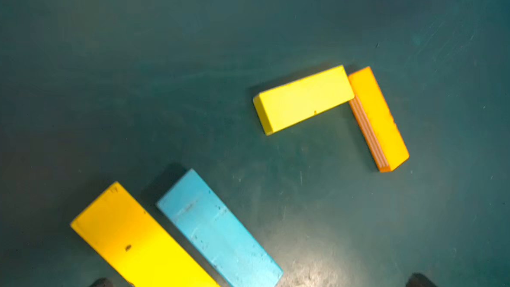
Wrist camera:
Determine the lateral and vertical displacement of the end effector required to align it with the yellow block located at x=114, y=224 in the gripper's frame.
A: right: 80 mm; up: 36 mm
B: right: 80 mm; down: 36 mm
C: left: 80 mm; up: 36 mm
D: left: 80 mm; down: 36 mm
D: left: 80 mm; down: 36 mm
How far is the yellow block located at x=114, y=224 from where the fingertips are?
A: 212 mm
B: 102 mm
B: 102 mm
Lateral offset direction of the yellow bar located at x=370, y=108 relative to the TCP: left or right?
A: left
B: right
B: right
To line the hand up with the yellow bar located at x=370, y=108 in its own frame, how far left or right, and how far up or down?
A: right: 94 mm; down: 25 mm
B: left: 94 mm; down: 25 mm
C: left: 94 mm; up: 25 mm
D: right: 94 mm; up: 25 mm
A: right: 94 mm; down: 25 mm
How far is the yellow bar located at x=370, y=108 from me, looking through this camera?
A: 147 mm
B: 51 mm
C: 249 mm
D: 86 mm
C: 249 mm
